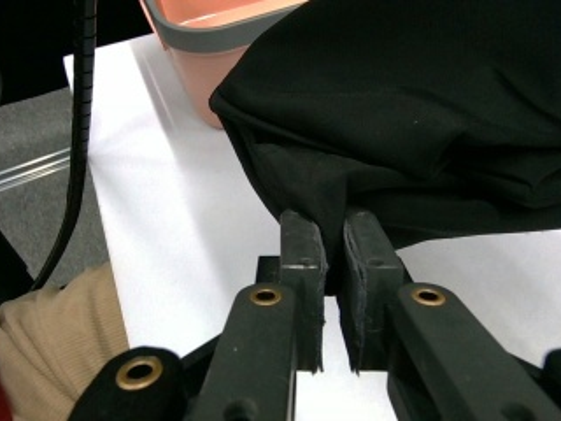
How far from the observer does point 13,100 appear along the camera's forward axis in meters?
1.220

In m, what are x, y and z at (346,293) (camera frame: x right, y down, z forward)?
(0.016, 0.020, 0.089)

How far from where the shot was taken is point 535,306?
204 mm

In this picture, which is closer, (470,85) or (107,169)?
(470,85)

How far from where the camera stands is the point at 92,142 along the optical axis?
1.023 feet

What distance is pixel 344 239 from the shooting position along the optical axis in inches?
3.65

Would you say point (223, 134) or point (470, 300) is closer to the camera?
point (470, 300)

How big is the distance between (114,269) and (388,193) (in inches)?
7.45

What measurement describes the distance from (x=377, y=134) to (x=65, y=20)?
1.305 meters

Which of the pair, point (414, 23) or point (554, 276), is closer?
point (414, 23)

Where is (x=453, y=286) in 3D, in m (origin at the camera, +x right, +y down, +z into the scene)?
(0.099, 0.044, 0.215)

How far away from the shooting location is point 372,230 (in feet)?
0.297

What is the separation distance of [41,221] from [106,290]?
91.7 centimetres

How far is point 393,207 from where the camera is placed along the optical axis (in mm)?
117

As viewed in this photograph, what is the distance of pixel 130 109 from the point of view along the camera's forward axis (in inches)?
13.10

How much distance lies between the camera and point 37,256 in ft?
3.338

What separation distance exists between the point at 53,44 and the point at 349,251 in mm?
1368
